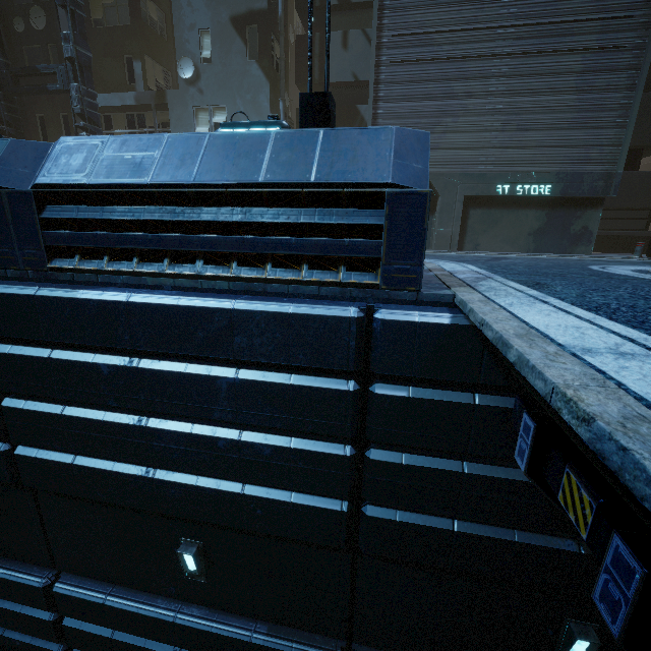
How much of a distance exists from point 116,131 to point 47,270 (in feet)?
52.8

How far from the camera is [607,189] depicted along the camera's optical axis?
478 inches

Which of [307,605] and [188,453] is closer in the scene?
[188,453]

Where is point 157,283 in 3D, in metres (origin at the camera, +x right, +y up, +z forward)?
(-2.41, 0.60, 4.65)

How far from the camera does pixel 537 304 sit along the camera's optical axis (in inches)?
135

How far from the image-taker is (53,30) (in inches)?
624

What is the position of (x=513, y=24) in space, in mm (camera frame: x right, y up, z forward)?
(6572, 10526, 11398)

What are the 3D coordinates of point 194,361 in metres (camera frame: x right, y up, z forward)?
(-1.84, -0.51, 4.59)

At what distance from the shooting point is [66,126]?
56.3 ft

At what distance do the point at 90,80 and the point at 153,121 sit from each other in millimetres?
2864

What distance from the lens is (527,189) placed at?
1262cm

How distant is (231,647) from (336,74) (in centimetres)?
2019

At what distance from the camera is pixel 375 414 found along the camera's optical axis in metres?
4.08

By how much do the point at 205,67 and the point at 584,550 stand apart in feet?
66.6

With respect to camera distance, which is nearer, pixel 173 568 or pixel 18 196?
pixel 18 196

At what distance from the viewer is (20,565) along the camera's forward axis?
683 centimetres

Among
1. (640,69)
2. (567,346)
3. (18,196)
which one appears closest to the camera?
(567,346)

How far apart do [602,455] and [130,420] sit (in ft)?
18.1

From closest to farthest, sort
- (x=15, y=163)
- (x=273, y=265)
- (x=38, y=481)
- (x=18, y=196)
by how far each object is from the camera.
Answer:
(x=273, y=265), (x=18, y=196), (x=15, y=163), (x=38, y=481)

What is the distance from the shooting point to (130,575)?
244 inches

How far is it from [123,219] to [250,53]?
48.3 ft

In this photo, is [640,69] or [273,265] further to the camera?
[640,69]

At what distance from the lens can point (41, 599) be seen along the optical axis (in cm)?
661
